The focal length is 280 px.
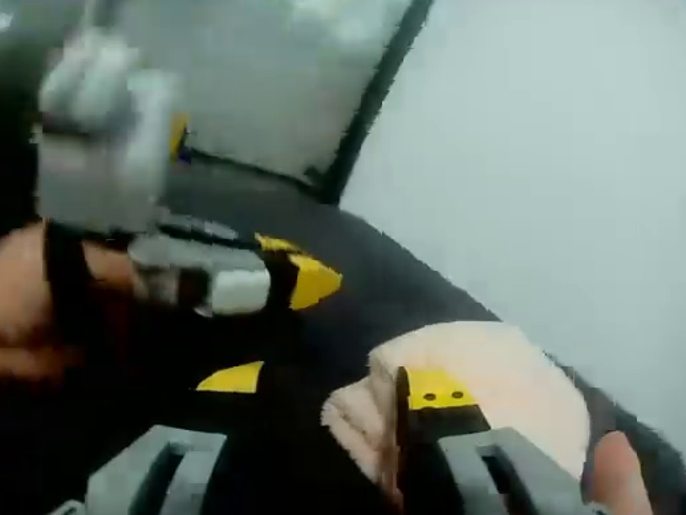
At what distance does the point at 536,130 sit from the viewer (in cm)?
44.5

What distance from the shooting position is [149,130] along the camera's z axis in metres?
0.100

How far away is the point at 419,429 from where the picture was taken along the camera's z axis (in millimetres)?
69

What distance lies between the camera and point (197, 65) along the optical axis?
470mm

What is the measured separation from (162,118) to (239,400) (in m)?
0.129

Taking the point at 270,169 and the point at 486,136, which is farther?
the point at 270,169

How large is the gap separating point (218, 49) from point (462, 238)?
0.719m

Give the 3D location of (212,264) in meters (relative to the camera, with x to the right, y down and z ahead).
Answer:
(-0.062, 0.004, 0.124)

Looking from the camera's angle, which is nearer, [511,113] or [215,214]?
[215,214]

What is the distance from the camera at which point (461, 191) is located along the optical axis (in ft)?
1.931

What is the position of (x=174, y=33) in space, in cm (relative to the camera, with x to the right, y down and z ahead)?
(-37.7, -48.9, 38.5)

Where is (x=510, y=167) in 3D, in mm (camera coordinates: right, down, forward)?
(357, -184, 498)

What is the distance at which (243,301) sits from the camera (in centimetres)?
13.8

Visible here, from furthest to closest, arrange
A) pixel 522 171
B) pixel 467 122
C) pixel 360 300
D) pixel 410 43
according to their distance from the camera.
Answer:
pixel 410 43
pixel 467 122
pixel 522 171
pixel 360 300

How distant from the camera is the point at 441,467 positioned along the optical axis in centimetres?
5.0

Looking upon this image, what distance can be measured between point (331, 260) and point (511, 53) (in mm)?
664

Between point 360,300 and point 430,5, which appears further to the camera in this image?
point 430,5

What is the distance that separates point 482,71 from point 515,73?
9.4 cm

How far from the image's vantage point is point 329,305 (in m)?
0.291

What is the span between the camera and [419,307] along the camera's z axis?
1.274 ft

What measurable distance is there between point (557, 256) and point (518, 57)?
480mm

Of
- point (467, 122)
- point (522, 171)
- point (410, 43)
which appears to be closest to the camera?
point (522, 171)

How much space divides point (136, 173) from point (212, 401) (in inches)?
4.10
